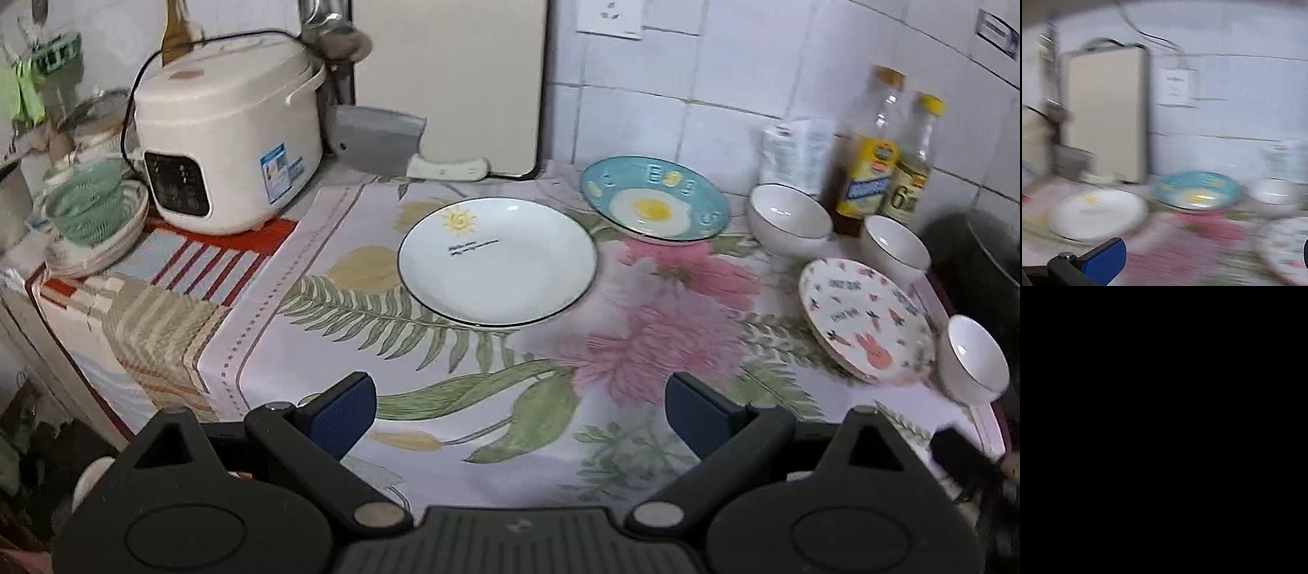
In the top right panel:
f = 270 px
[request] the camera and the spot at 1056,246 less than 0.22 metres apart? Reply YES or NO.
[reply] NO
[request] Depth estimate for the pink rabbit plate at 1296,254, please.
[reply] Approximately 0.402 metres.
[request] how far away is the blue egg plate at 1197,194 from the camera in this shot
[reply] Its depth is about 0.642 metres.
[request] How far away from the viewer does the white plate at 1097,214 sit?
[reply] Roughly 0.587 metres.
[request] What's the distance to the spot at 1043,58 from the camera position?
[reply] It's 0.767 metres away.
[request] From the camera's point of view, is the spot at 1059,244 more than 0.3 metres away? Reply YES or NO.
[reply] YES
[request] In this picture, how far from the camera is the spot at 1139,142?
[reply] 0.700 metres.
